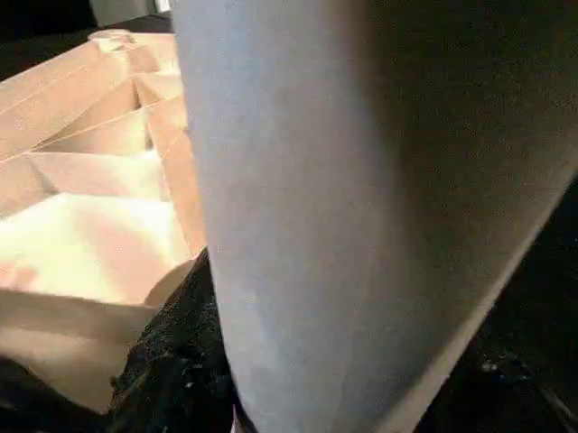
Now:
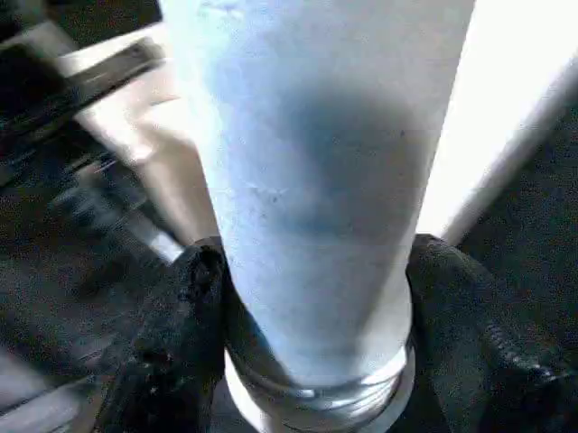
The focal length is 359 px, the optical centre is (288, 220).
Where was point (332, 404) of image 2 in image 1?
out of view
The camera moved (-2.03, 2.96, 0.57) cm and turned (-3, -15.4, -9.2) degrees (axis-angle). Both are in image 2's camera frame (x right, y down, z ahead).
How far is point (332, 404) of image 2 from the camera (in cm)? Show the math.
In image 1: out of view, so can't triangulate
Depth: about 8.4 cm
